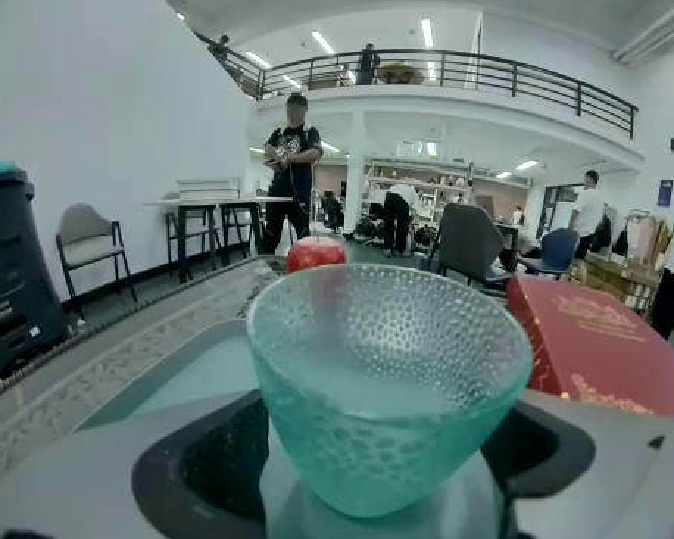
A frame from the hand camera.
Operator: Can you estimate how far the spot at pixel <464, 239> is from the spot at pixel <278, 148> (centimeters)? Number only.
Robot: 165.5
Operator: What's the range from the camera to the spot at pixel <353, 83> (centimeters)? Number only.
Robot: 383.2
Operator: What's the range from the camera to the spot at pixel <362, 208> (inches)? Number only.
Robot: 173.1
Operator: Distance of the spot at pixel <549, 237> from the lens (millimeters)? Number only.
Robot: 1640
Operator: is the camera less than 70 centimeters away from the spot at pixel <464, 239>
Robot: no
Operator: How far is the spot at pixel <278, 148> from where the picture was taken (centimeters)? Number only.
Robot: 181.1
